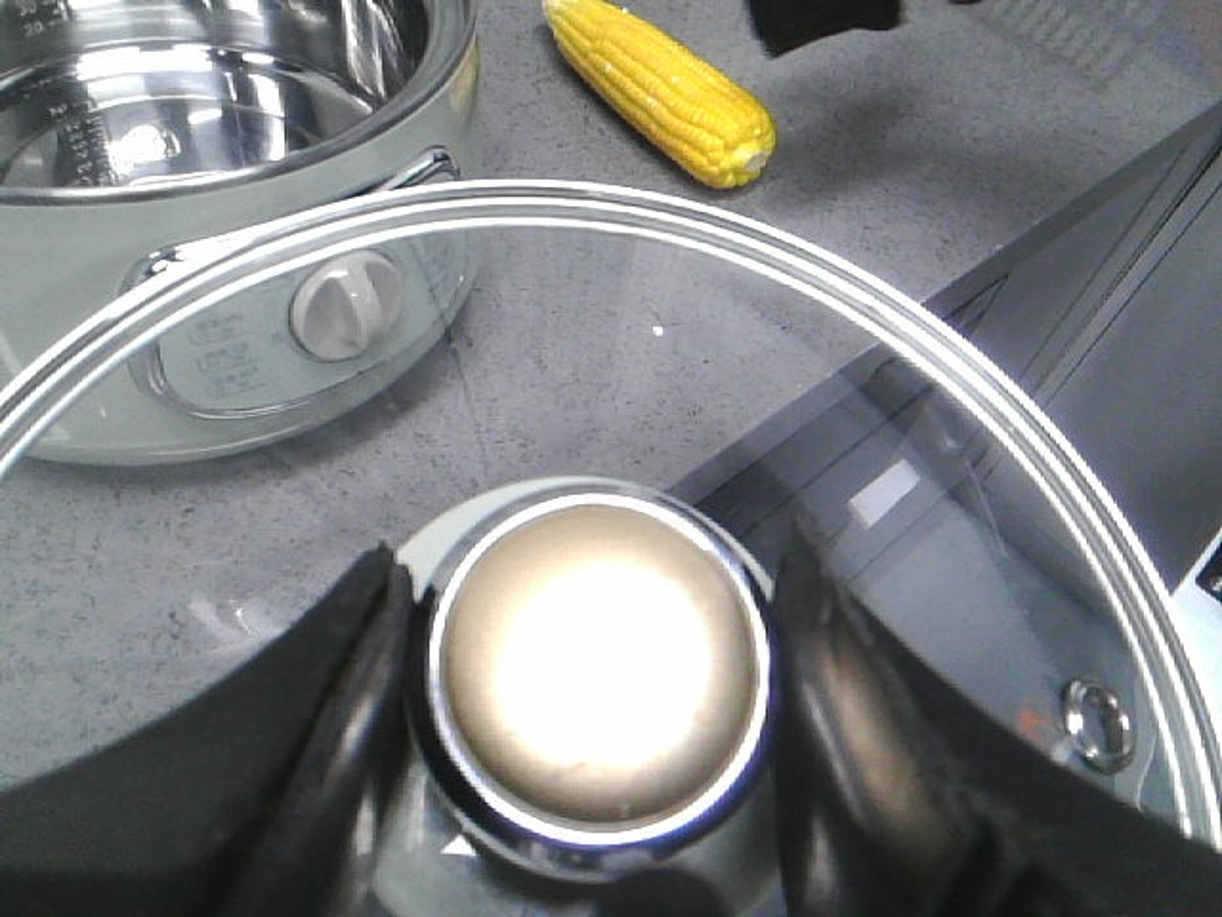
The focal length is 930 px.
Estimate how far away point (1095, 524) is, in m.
0.188
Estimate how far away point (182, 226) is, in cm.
26.3
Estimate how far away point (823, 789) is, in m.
0.092
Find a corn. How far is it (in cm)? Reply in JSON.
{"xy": [694, 113], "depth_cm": 49.0}
